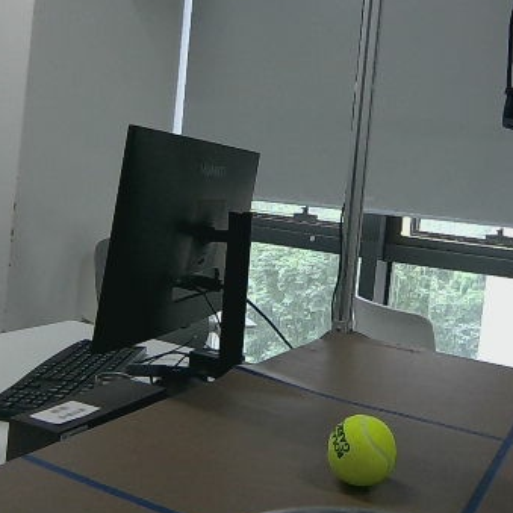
With only the camera's flash lighting them and equally reflective surfaces, which should I tell someone will look dimmer, the dark monitor or the ball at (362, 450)? the dark monitor
If the ball tows the dark monitor behind it, which way is the pair heading in the image, right or left? right
If you stood facing the lens, would the dark monitor be on your right compared to the ball? yes
